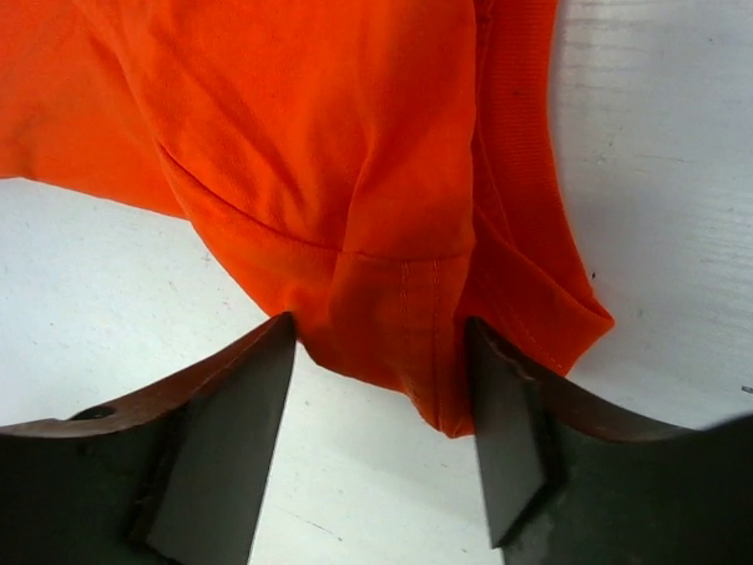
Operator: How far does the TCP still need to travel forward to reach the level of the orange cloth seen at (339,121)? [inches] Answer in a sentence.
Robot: The axial distance from the jaws to the orange cloth is 1.1 inches.
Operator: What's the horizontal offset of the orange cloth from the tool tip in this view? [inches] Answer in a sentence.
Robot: The horizontal offset in the image from the tool tip to the orange cloth is 0.4 inches to the left.
